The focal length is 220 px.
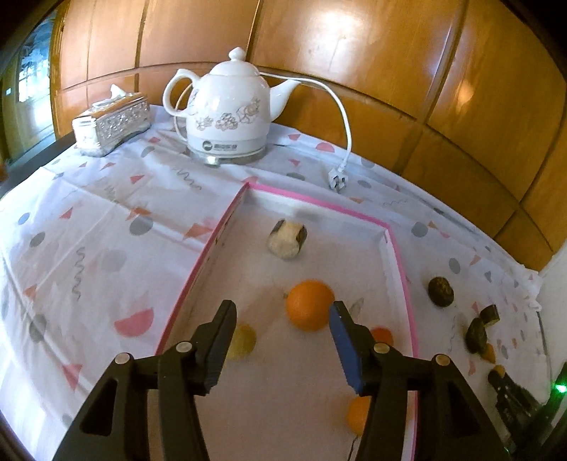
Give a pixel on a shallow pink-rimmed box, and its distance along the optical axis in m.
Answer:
(220, 227), 0.194 m

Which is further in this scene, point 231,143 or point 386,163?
point 386,163

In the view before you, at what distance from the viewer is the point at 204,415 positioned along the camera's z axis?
0.11 m

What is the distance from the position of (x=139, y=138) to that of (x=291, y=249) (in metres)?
0.43

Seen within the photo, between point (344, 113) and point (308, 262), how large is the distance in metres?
0.24

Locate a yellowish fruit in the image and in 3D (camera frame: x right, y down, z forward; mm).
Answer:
(245, 341), at (-24, 62, 132)

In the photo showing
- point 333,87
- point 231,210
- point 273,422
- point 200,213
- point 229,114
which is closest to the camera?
point 273,422

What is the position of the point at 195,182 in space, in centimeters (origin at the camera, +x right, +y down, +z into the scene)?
(-11.6, -8.7, 26.9)

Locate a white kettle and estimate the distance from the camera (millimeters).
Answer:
[226, 110], 262 millimeters

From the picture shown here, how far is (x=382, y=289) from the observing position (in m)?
0.21

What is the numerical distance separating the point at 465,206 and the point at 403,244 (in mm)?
314

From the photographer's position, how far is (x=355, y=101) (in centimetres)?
34.5

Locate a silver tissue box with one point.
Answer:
(111, 122)

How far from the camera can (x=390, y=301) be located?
0.20 m

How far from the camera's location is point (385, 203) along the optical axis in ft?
1.15

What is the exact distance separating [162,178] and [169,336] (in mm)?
236

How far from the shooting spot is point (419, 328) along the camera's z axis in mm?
193

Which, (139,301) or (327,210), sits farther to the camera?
(327,210)

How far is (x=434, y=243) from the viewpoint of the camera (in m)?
0.30

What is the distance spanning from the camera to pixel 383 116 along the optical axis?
346 millimetres

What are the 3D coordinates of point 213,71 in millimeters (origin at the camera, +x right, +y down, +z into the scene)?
(-107, -276, 247)
